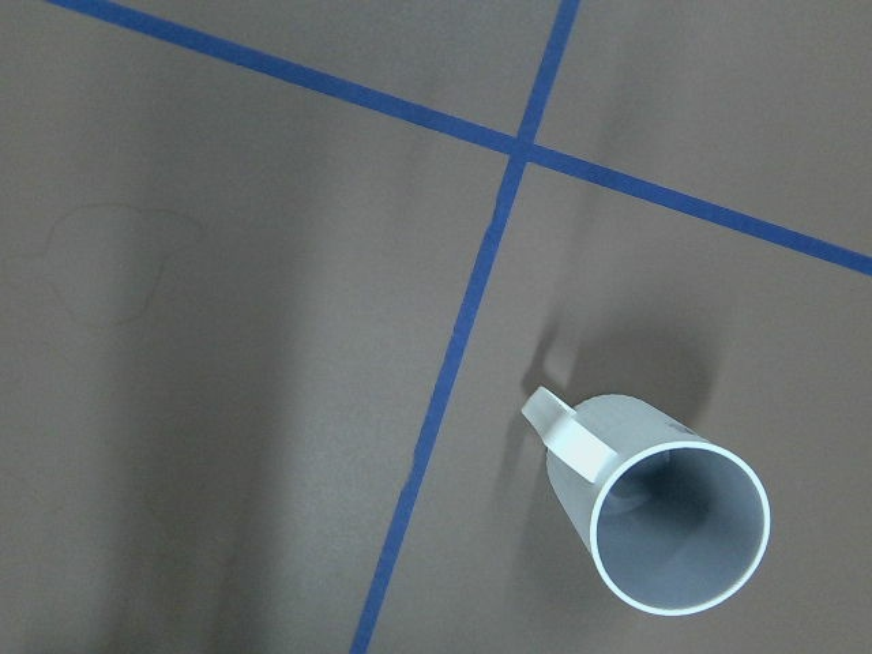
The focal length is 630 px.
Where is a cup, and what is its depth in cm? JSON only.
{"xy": [668, 510], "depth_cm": 35.8}
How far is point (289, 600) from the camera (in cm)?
37.7
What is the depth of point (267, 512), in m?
0.368
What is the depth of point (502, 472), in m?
0.374
